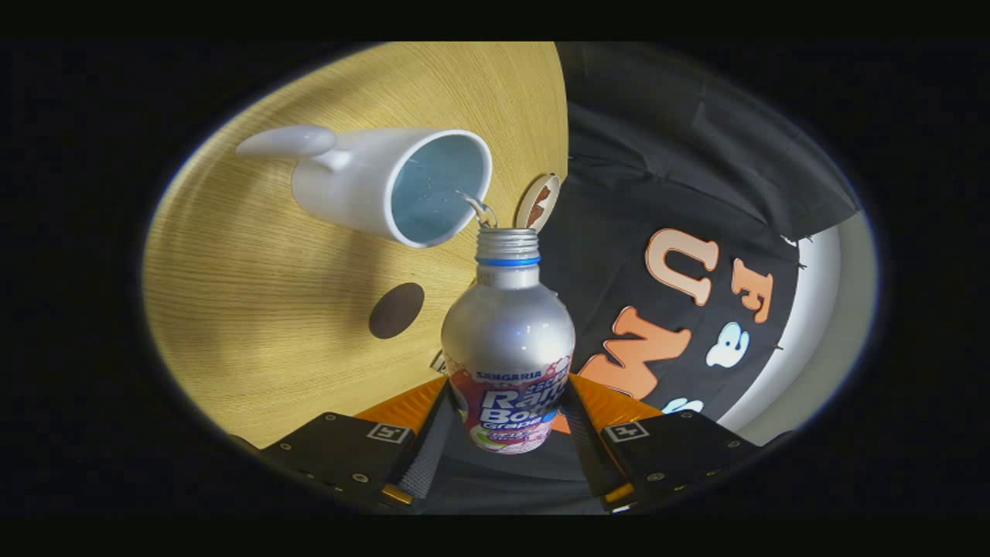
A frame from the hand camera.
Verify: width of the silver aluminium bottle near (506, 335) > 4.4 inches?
no

